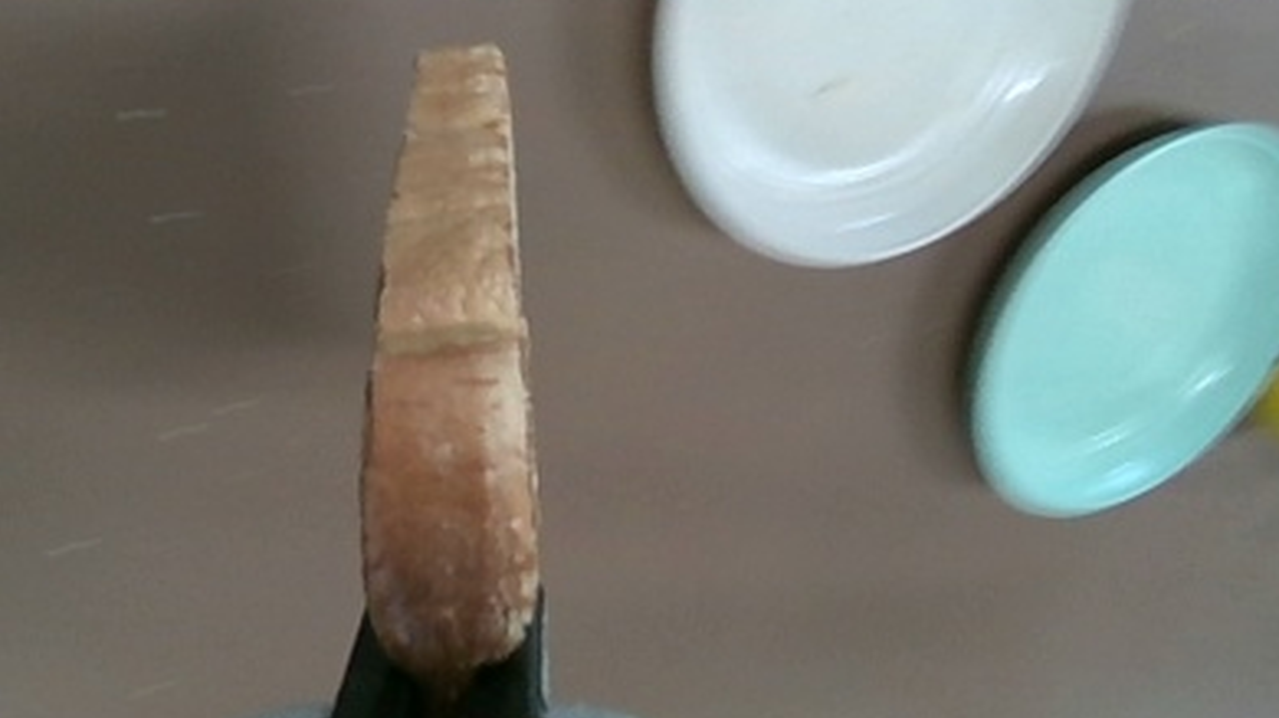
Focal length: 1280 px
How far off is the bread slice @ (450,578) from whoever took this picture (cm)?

From where the picture was taken, the bread slice @ (450,578) is about 13.0 centimeters away.

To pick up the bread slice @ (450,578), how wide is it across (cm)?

Side to side, the width of the bread slice @ (450,578) is about 1.7 centimeters.

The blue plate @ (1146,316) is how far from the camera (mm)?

The z-distance from the camera to the blue plate @ (1146,316) is 608 millimeters.

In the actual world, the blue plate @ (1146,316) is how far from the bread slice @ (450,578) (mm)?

The direct distance between the blue plate @ (1146,316) and the bread slice @ (450,578) works out to 567 millimeters.

